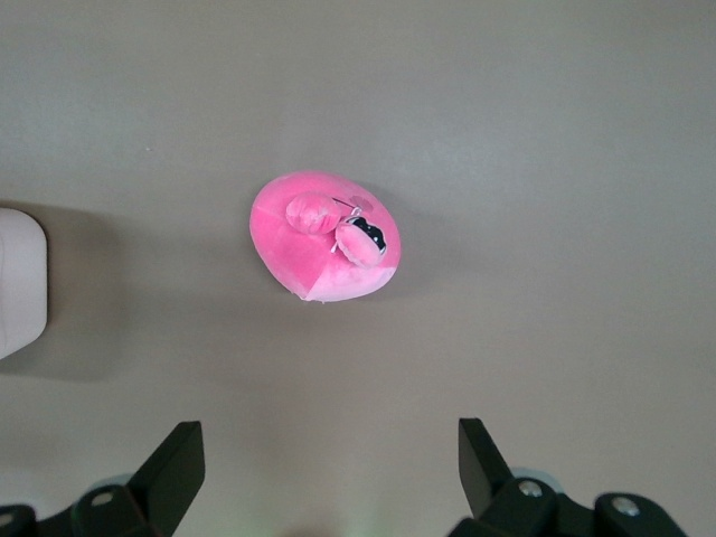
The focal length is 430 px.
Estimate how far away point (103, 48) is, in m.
0.564
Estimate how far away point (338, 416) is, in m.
0.650
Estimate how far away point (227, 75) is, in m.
0.567
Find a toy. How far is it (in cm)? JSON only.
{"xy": [324, 238], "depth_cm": 44.9}
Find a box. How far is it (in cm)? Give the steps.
Pixel: (20, 279)
Endpoints: (24, 213), (24, 346)
Size in pixels = 346 - 213 = 133 px
Actual size ~ 17.9 cm
Distance = focal length * actual size / size in pixels = 430 * 17.9 / 133 = 57.9 cm
